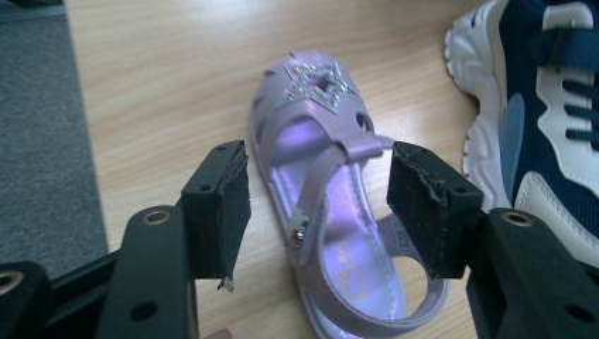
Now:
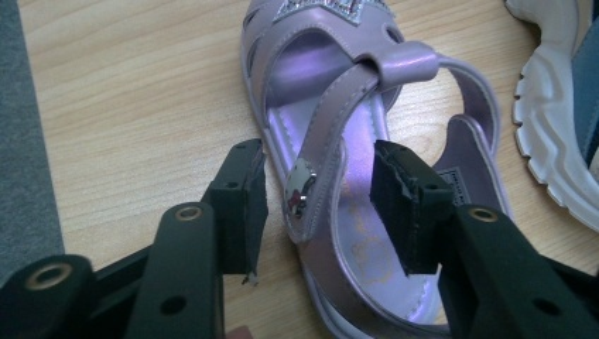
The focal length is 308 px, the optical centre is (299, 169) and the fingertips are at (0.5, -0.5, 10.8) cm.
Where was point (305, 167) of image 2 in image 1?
[301, 213]
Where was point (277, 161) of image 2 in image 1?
[279, 207]
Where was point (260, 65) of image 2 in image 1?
[267, 137]
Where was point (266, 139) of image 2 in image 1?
[269, 190]
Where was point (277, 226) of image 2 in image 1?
[279, 259]
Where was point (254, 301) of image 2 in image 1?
[253, 322]
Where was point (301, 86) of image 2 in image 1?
[298, 151]
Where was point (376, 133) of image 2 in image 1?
[354, 185]
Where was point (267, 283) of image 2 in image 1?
[268, 305]
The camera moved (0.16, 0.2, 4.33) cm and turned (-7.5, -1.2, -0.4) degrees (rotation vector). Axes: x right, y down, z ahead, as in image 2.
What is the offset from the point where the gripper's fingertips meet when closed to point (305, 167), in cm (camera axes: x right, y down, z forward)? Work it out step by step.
Same point in image 1: (301, 213)
Lens distortion: small
With the camera's turn undone = (301, 213) rotated by (7.5, 1.2, 0.4) degrees = (307, 172)
Shift in y = 172 - 167 = 5 px, too small to triangulate
Depth by eye ~ 8.8 cm
Right of the camera = (x - centre x) * depth / focal length = (305 - 299) * 8.8 / 308 = 0.2 cm
Down from the camera = (y - centre y) * depth / focal length = (167 - 169) * 8.8 / 308 = -0.1 cm
From the fingertips = (right, down, depth) - fingertips = (0.2, -0.1, 8.8) - (0.5, -0.5, 10.8) = (-0.3, 0.4, -2.0) cm
Is that point where the fingertips would close? yes
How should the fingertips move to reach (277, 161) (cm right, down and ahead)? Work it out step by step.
Same point in image 1: (279, 207)
Lens distortion: small
With the camera's turn undone = (279, 207) rotated by (7.5, 1.2, 0.4) degrees = (285, 166)
Shift in x = 285 - 277 = 8 px, too small to triangulate
Depth by eye ~ 13.5 cm
Right of the camera = (x - centre x) * depth / focal length = (277 - 299) * 13.5 / 308 = -1.0 cm
Down from the camera = (y - centre y) * depth / focal length = (161 - 169) * 13.5 / 308 = -0.4 cm
From the fingertips = (right, down, depth) - fingertips = (-1.0, -0.4, 13.5) - (0.5, -0.5, 10.8) = (-1.5, 0.1, 2.7) cm
Is that point where the fingertips would close? no
